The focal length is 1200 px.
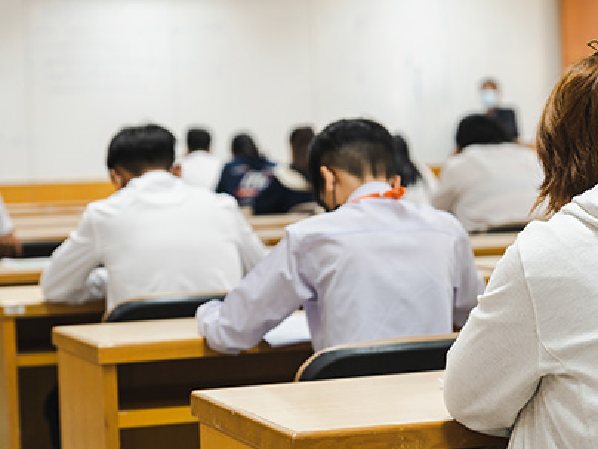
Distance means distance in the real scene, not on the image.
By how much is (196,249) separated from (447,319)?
93cm

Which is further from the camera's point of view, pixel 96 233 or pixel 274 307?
pixel 96 233

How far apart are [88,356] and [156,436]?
19.9 inches

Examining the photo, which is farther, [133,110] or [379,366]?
[133,110]

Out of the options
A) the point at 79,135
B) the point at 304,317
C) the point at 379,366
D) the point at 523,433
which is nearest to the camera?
the point at 523,433

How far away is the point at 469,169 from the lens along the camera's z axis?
5648 millimetres

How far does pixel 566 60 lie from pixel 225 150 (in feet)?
11.2

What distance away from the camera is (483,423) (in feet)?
4.68

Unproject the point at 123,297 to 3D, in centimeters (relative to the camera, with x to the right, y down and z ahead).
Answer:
(-46, 19, 316)

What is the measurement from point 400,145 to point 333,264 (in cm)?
315

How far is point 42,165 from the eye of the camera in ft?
31.7

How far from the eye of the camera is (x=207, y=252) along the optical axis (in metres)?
3.19

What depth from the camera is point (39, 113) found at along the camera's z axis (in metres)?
9.62

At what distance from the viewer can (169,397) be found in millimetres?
2673

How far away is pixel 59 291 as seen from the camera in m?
3.13

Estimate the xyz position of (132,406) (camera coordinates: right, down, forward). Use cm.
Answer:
(-36, 39, 260)

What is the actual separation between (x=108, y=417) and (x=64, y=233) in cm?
243

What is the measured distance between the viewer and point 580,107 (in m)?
1.41

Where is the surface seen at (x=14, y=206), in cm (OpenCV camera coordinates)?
(-205, -13, 867)

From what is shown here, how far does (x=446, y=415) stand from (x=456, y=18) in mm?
9761

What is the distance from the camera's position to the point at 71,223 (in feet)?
18.4

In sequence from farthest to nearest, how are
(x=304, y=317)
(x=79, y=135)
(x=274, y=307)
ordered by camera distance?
1. (x=79, y=135)
2. (x=304, y=317)
3. (x=274, y=307)

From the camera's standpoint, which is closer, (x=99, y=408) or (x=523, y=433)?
(x=523, y=433)
